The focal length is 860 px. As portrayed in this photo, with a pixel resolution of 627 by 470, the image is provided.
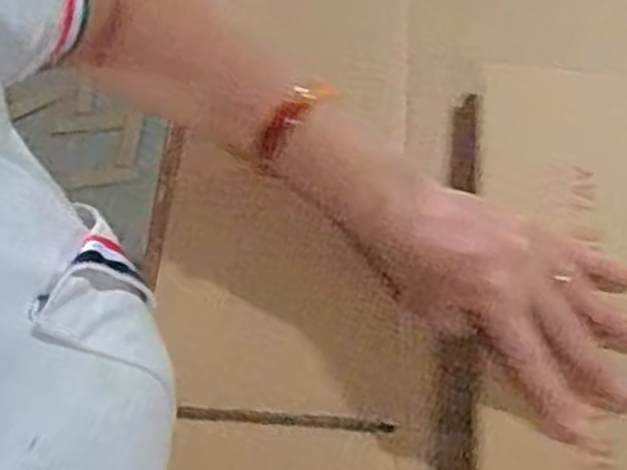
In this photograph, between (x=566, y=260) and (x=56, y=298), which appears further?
(x=566, y=260)

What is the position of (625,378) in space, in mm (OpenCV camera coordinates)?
(157, 72, 434)

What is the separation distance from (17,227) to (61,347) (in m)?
0.04

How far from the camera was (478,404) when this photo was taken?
1.418ft

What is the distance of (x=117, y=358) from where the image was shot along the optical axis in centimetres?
32.0

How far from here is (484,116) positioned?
1.726ft

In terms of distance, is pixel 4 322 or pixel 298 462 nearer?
pixel 4 322

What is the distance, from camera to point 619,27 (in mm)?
563

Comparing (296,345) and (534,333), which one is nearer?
(534,333)

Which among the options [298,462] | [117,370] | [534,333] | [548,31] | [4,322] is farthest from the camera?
[548,31]

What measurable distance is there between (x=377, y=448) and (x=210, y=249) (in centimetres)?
14.2

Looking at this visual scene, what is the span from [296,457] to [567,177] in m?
0.22

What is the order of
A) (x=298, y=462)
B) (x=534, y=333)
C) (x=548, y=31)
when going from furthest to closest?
(x=548, y=31) > (x=298, y=462) > (x=534, y=333)

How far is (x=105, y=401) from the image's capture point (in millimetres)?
313

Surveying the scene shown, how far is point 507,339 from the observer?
41.9cm

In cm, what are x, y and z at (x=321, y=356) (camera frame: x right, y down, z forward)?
(0.5, 6.6, 47.7)

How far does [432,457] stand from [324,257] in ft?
0.40

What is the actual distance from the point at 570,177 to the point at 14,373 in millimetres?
331

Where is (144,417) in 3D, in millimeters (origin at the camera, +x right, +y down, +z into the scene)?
(-63, 68, 332)

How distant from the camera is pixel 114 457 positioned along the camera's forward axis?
315 mm

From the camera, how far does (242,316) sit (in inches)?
19.07

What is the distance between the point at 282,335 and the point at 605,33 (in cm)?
29.5

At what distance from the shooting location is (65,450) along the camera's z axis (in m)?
0.30
